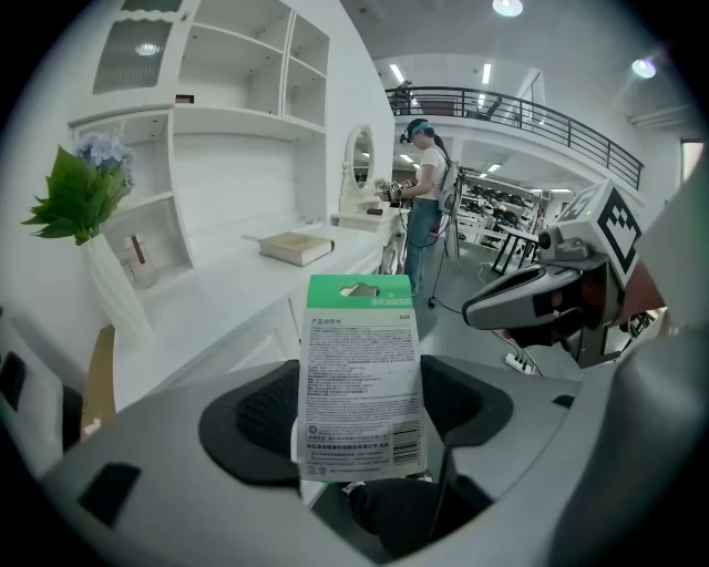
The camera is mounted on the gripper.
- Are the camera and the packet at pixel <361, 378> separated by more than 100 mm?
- no
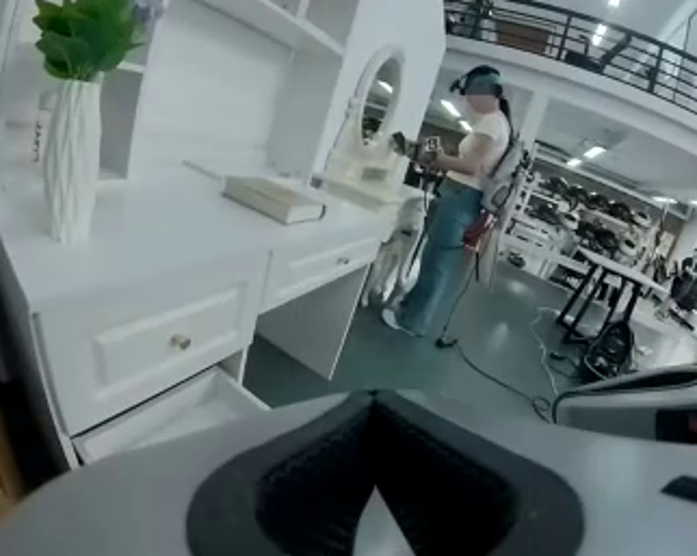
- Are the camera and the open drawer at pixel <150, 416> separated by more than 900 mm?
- no
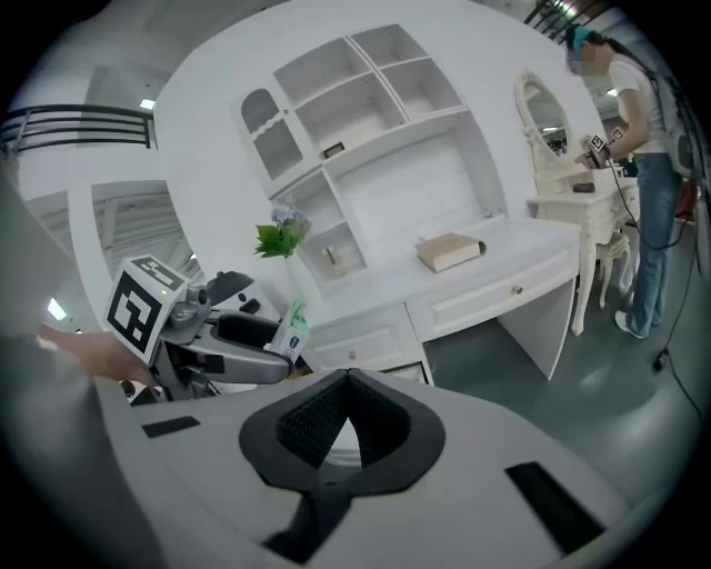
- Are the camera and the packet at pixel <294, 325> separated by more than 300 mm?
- no
